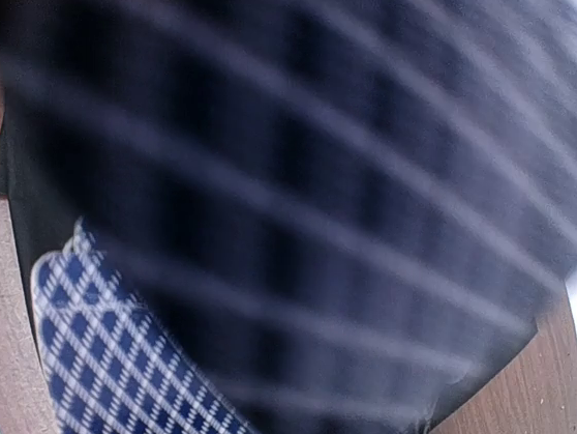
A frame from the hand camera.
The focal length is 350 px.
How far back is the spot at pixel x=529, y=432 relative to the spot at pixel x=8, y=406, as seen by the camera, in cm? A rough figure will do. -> 17 centimeters.
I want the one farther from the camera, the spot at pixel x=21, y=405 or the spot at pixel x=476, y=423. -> The spot at pixel x=476, y=423.
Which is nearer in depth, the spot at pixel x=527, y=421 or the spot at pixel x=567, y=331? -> The spot at pixel x=527, y=421.
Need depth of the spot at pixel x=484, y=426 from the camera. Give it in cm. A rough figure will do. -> 30 centimeters.
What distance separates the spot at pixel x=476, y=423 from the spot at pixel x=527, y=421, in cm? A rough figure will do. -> 12 centimeters.
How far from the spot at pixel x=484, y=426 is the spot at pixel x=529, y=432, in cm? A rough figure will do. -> 12 centimeters.
